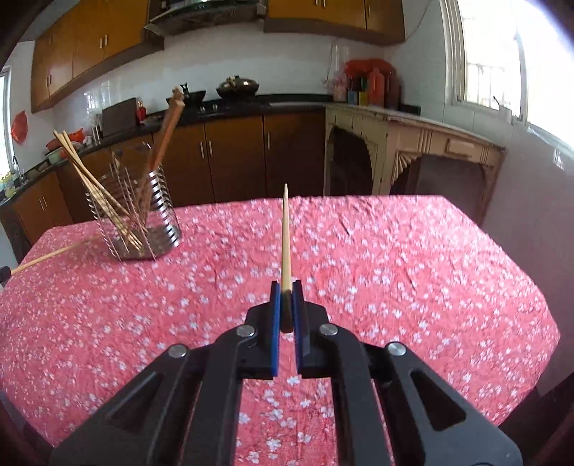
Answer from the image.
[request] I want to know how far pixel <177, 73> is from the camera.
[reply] 133.9 centimeters
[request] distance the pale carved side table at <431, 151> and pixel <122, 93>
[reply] 236.9 centimeters
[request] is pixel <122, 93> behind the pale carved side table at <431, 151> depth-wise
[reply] Yep
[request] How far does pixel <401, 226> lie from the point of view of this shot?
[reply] 37.5 centimeters
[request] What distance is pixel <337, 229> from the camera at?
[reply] 36.9 centimeters
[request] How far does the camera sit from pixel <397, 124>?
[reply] 57.8 centimeters
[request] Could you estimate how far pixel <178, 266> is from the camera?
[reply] 29.1 centimeters
